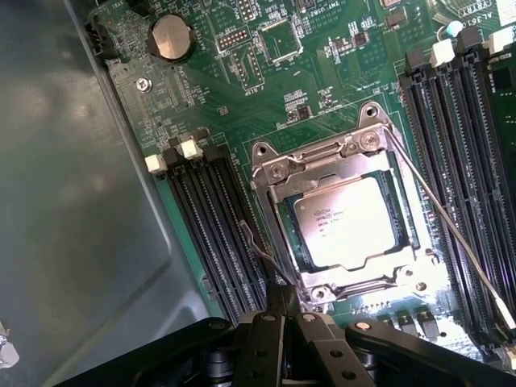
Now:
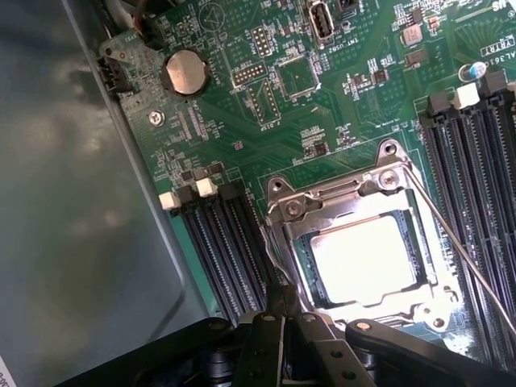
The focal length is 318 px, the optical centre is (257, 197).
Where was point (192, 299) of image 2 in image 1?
[178, 264]
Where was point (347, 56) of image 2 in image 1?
[329, 19]
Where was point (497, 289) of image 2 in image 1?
[477, 251]
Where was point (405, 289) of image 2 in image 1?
[387, 252]
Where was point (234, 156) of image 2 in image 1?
[219, 122]
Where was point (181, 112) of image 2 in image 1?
[168, 78]
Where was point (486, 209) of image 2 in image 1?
[465, 170]
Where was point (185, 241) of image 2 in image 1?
[172, 208]
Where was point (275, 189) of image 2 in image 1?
[259, 153]
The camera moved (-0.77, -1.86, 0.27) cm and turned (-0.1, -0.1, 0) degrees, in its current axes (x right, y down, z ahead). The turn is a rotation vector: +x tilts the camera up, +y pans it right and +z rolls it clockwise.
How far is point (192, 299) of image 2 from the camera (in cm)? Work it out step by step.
In image 1: (178, 264)
Lens distortion: small
With the camera's turn undone = (178, 264) rotated by (0.1, 0.1, 0) degrees = (179, 263)
Parallax in y = 263 - 299 = -36 px
Pixels from centre = 263 - 197 = 66 px
Depth = (focal length × move down - pixels from centre × move ahead) / parallax = (318 × (-1.86) - 66 × 0.27) / (-36) = (-591.48 - 17.82) / (-36) = -609.3 / (-36) = 16.9 cm
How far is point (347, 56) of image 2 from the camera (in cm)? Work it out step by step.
In image 1: (329, 19)
Lens distortion: small
With the camera's turn undone = (329, 19) rotated by (0.1, 0.1, 0) degrees = (330, 18)
Parallax in y = 18 - 56 = -38 px
Pixels from centre = 18 - 197 = -179 px
Depth = (focal length × move down - pixels from centre × move ahead) / parallax = (318 × (-1.86) - (-179) × 0.27) / (-38) = (-591.48 - (-48.33)) / (-38) = -543.15 / (-38) = 14.3 cm
